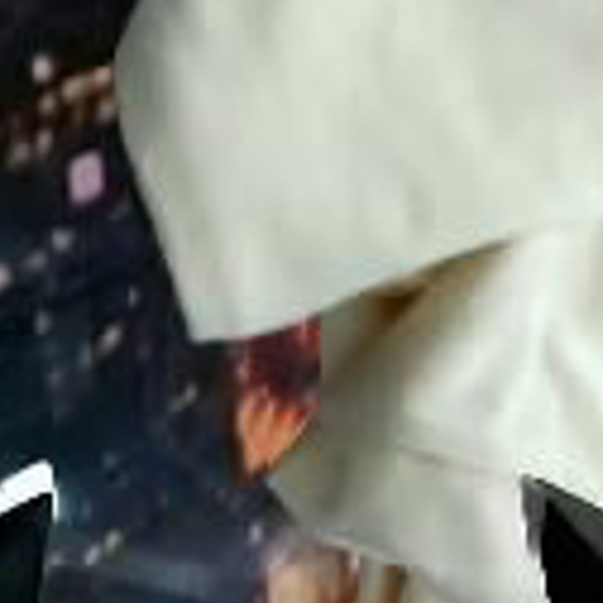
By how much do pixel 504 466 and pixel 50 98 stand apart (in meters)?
0.132

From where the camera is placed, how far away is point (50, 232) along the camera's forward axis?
0.727 ft

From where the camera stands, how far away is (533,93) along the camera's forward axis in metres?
0.230

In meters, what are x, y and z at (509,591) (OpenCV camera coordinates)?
(0.049, 0.068, 0.267)

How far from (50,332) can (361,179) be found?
0.228 feet

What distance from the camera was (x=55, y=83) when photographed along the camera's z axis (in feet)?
0.691

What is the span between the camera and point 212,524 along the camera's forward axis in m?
0.297

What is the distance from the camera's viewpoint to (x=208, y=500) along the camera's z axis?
29.1 cm

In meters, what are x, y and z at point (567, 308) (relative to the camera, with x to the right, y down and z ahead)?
(0.062, 0.002, 0.268)

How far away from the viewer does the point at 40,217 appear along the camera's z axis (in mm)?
219

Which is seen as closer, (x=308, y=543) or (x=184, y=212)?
(x=184, y=212)

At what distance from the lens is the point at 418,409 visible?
26.0 cm

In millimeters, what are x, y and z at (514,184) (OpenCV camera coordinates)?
(43, -24, 233)

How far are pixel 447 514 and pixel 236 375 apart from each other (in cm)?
6.1

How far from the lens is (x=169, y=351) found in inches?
10.23

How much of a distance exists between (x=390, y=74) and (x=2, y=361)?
0.304 feet

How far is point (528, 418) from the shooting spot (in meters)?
0.270

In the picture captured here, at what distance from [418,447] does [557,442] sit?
3.9cm

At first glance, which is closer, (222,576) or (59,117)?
(59,117)

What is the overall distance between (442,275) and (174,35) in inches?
3.46
